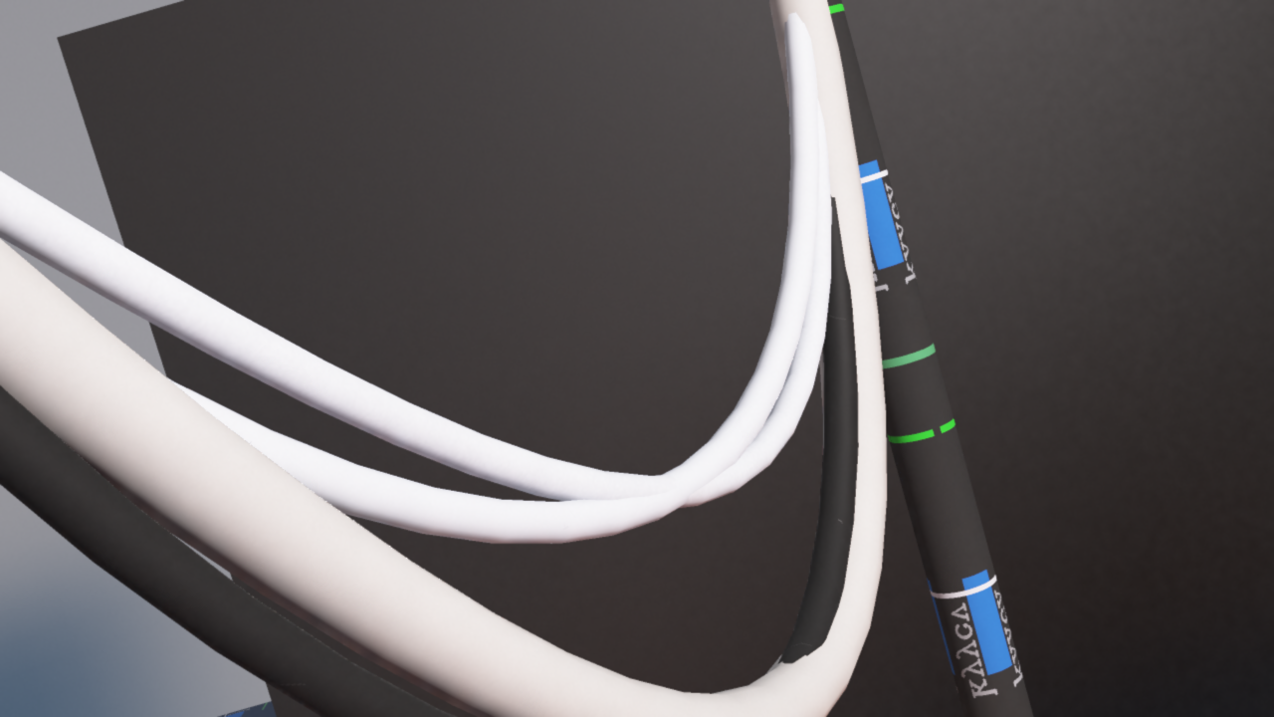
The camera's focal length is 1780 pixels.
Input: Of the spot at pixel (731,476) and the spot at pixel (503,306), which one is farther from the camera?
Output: The spot at pixel (503,306).
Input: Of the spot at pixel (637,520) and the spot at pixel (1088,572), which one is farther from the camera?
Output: The spot at pixel (1088,572).
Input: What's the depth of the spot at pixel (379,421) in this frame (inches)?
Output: 8.9 inches.
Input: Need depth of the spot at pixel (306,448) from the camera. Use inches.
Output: 8.3 inches.
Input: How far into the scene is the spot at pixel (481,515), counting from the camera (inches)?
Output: 9.5 inches.
